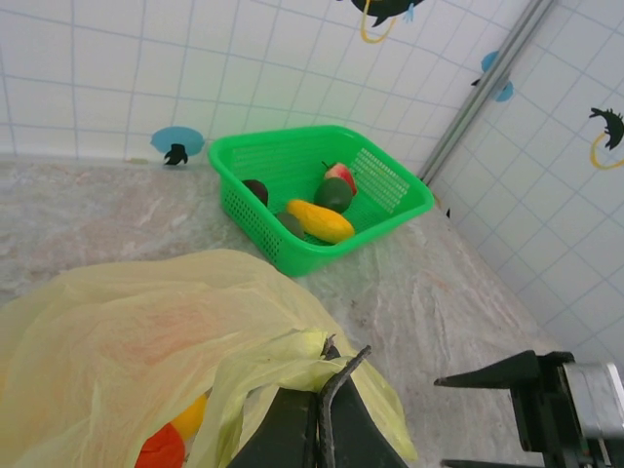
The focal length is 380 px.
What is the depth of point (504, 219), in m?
0.847
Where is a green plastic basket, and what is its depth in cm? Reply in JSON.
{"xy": [285, 160], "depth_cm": 70.6}
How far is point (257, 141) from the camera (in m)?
0.635
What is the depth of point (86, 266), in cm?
44.6
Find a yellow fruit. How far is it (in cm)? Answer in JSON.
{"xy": [324, 223], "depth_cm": 61.1}
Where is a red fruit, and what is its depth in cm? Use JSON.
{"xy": [338, 171], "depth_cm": 74.4}
